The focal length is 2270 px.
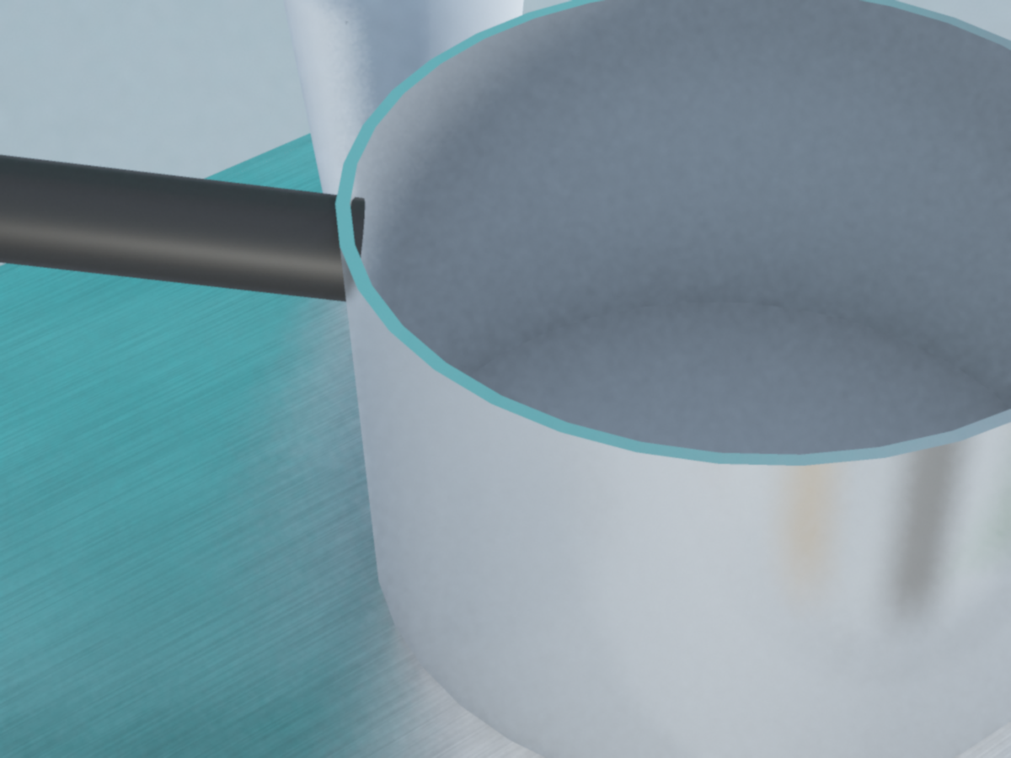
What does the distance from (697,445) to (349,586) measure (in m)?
0.092

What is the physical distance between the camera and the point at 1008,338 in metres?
0.544

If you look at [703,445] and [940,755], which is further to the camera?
[703,445]

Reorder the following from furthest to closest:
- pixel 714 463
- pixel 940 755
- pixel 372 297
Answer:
pixel 940 755
pixel 372 297
pixel 714 463

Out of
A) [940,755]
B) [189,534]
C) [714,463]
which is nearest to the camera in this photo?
[714,463]

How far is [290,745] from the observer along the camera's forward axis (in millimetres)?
479

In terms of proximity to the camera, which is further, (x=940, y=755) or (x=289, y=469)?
(x=289, y=469)

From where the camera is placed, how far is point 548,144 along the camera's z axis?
1.786 feet

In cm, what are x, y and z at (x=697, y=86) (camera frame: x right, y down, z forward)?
(4.6, -7.0, 54.7)

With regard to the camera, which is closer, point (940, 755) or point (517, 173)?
point (940, 755)

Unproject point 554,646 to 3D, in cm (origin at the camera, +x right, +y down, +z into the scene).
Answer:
(1.0, 5.3, 45.0)

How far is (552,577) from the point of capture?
0.438 metres

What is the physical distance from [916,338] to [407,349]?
0.185 meters

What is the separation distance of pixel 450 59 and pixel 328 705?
0.146 metres

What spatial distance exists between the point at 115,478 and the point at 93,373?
41mm

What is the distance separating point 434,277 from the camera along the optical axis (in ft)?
1.758

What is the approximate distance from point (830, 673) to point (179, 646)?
0.148 meters

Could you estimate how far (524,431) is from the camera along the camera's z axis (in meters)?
0.416

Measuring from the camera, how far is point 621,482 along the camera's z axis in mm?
412

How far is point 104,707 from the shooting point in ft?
1.603

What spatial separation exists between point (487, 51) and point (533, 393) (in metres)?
0.090

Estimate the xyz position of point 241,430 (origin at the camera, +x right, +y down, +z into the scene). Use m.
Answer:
(-0.065, 0.013, 0.558)

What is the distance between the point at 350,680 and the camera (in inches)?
19.42
